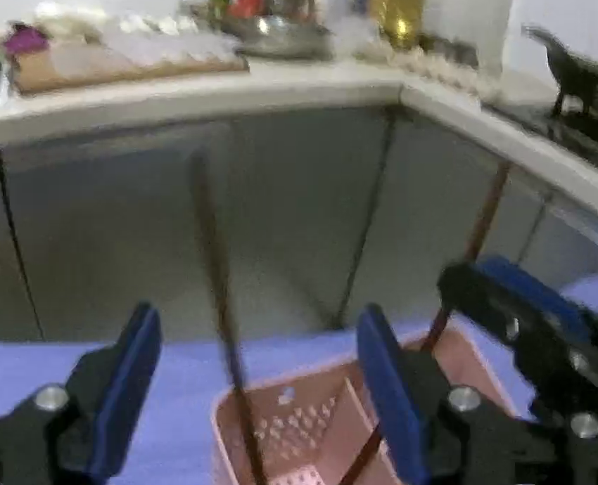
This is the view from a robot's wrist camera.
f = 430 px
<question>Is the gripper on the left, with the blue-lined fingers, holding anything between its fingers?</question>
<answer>No, its fingers are open and do not appear to be gripping anything.</answer>
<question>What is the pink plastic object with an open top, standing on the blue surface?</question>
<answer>A basket or caddy</answer>
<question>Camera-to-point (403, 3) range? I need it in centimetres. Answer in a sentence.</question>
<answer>By my estimate, point (403, 3) is 94.7 cm from the camera.</answer>
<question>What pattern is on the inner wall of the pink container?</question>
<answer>Rows of small holes</answer>
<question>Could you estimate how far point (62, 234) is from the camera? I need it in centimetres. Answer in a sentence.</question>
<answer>Relative to the camera, point (62, 234) sits at a depth of 58.7 cm.</answer>
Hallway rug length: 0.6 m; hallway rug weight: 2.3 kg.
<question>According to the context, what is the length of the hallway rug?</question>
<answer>The hallway rug is 0.6 m long.</answer>
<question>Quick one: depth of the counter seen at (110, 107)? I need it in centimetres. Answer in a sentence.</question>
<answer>From where the picture was taken, the counter seen at (110, 107) is about 52.9 cm away.</answer>
